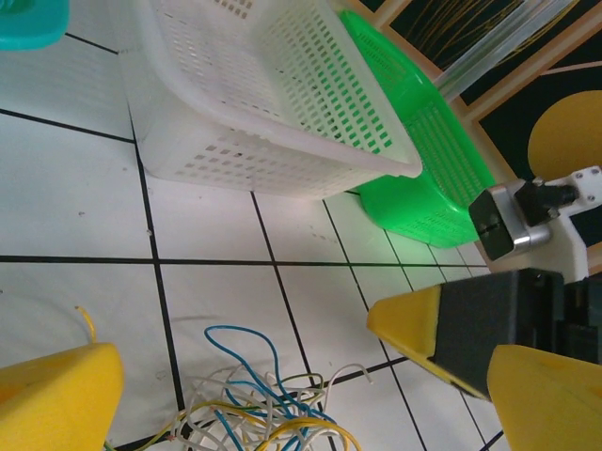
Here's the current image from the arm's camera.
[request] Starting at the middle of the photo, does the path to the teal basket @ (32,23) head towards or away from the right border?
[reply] Away from
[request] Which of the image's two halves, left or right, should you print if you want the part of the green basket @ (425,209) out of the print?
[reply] Left
